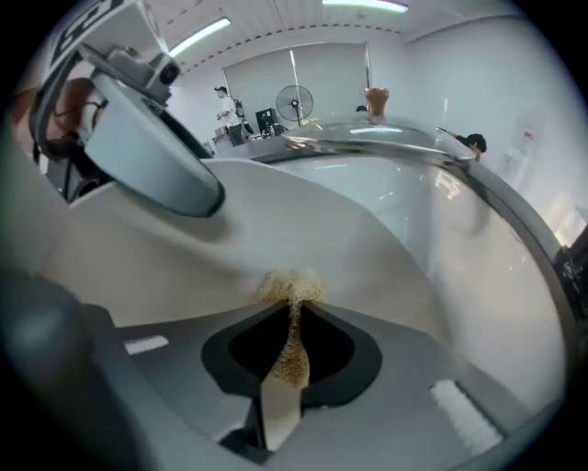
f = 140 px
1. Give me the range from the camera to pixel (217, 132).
2.68 meters
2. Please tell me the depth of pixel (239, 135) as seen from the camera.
2.56 meters
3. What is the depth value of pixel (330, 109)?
2.43 meters
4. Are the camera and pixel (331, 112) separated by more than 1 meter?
yes
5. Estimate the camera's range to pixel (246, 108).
2.53 meters
